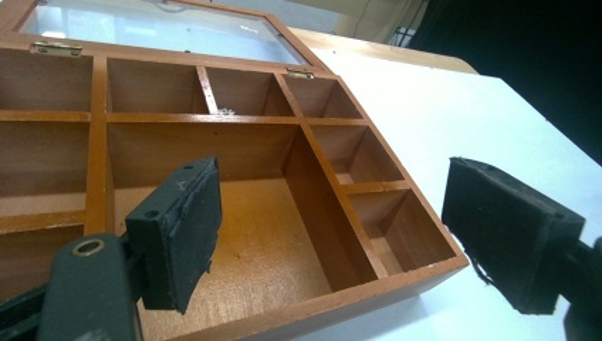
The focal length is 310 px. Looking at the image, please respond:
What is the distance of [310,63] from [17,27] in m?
0.225

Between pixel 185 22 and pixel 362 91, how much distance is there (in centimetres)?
22.4

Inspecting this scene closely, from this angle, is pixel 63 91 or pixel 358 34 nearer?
pixel 63 91

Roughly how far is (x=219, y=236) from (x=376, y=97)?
0.930ft

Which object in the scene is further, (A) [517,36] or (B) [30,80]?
(A) [517,36]

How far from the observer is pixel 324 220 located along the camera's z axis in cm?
20.1

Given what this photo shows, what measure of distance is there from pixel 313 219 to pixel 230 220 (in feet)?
0.185

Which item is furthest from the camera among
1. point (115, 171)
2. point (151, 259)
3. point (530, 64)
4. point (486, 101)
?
point (530, 64)

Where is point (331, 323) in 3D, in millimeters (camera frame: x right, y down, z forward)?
(17, 88, 177)

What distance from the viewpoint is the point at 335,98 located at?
29.0cm

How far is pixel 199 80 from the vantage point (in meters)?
0.221

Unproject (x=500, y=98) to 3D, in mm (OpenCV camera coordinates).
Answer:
(352, -127, 540)

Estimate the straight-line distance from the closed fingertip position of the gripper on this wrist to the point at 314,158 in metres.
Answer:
0.096

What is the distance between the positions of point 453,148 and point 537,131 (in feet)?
0.777

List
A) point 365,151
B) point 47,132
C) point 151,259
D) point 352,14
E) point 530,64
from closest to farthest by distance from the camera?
point 151,259 → point 47,132 → point 365,151 → point 530,64 → point 352,14

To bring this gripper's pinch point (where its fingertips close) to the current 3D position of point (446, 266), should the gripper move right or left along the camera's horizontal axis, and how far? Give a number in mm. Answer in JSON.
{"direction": "right", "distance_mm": 75}

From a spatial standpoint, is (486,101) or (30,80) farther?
(486,101)

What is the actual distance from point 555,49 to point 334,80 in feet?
3.791

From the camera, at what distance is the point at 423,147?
0.355m

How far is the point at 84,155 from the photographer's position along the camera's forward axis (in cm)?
17.9

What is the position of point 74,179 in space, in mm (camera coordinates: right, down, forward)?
(-141, 6, 190)

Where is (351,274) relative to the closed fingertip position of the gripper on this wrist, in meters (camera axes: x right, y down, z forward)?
(0.019, 0.058, 0.067)

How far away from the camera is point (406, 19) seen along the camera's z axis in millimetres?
1723

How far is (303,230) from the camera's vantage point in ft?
0.728

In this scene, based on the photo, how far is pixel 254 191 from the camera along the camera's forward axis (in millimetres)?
232

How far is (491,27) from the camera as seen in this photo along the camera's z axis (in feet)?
3.979

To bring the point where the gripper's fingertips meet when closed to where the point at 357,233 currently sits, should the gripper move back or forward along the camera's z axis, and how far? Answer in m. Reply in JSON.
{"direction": "forward", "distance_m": 0.061}
